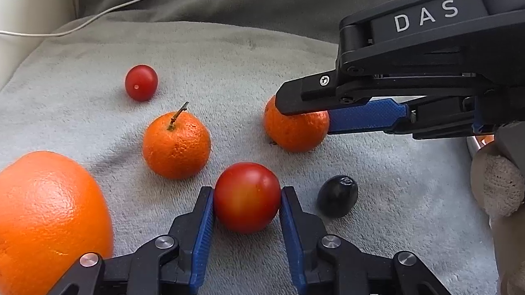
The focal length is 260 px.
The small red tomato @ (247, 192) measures 30 mm across.
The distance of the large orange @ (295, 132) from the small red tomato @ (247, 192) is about 54 mm.
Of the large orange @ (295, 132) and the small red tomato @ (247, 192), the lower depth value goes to the small red tomato.
